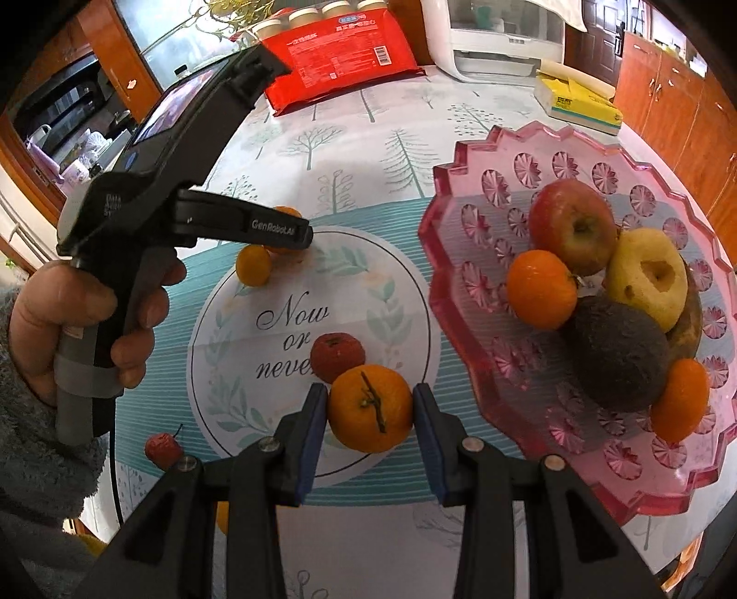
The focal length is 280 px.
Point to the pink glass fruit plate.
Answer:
(465,198)

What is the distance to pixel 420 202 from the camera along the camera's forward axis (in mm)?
230

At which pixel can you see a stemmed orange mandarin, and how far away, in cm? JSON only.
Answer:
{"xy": [371, 408], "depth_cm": 10.7}

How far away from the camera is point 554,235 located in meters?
0.136

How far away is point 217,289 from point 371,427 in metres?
0.202

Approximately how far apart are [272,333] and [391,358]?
8.9 cm

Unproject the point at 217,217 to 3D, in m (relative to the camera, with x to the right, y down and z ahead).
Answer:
(-0.062, -0.041, 0.098)

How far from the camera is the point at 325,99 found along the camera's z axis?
1.307 ft

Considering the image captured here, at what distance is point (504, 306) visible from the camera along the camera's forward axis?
5.61 inches

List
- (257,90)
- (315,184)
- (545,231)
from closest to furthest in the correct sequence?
(257,90) < (545,231) < (315,184)

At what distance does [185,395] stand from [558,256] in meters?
0.289

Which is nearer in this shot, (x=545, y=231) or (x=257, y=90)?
(x=257, y=90)

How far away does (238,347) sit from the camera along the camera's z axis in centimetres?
20.0

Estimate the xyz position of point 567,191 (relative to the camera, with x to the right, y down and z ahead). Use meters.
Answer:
(0.120, -0.076, 0.127)

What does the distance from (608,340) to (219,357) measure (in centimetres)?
25.6

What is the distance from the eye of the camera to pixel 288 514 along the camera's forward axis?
141 mm

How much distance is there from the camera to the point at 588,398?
115 millimetres

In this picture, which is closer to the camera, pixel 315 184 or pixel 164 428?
pixel 164 428

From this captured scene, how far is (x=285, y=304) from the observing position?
208mm
